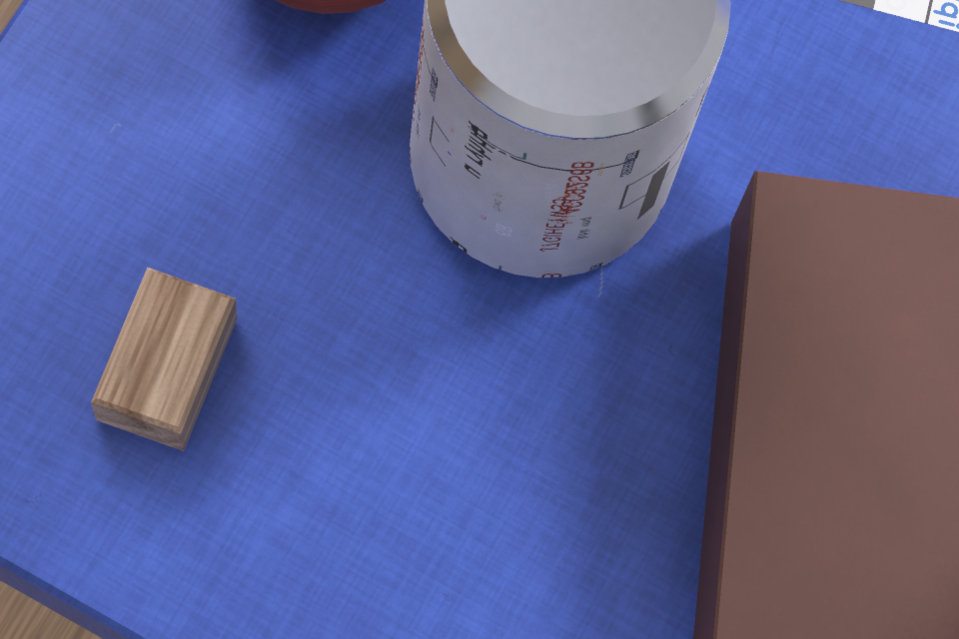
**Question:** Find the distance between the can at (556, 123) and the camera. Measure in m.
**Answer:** Approx. 0.604 meters

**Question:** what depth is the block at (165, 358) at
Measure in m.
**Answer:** Approx. 0.672 meters

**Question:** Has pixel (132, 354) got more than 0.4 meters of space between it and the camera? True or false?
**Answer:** True

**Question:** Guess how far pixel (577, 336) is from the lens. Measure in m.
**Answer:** Approx. 0.702 meters

